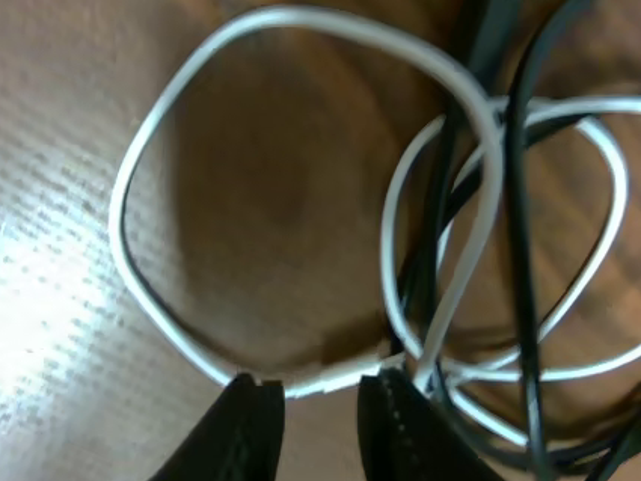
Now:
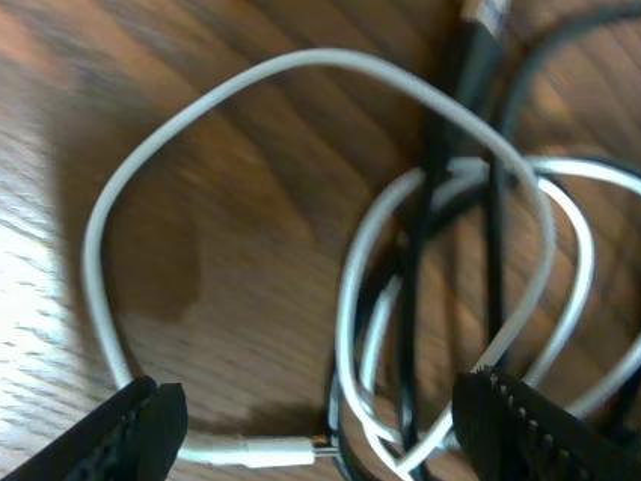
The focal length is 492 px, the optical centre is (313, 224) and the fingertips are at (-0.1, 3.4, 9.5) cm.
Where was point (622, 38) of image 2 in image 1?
out of view
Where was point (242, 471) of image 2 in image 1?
[320, 396]
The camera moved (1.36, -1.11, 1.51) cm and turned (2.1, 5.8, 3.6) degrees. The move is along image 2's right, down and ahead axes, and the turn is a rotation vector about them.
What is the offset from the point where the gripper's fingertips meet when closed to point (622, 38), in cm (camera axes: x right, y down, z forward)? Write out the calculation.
Match in image 1: out of view, so can't triangulate
Estimated depth: about 13.4 cm
Right of the camera = (x - centre x) * depth / focal length = (622 - 313) * 13.4 / 492 = 8.4 cm
Down from the camera = (y - centre y) * depth / focal length = (38 - 224) * 13.4 / 492 = -5.1 cm
Offset = (right, down, depth) - fingertips = (8.4, -5.1, 13.4) - (-0.1, 3.4, 9.5) = (8.5, -8.5, 3.9) cm
Would the fingertips close on that exact spot? no
